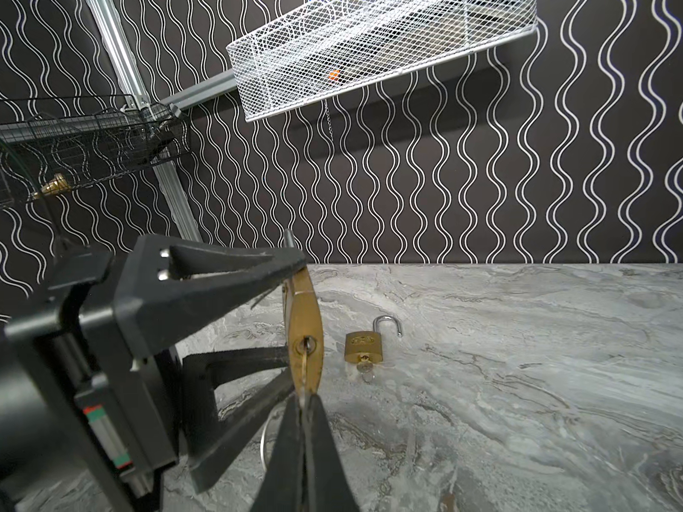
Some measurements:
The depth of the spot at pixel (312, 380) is 12.9 cm.
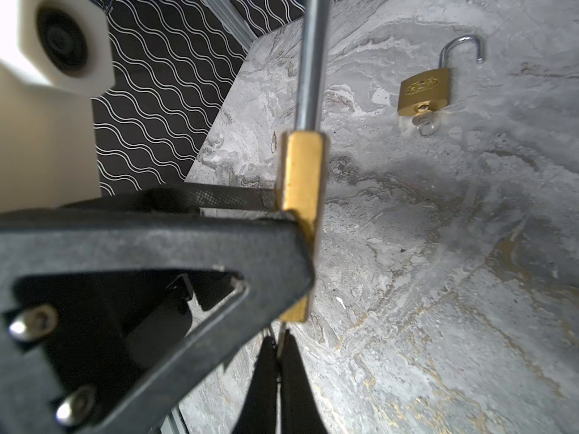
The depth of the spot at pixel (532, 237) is 18.9 cm.
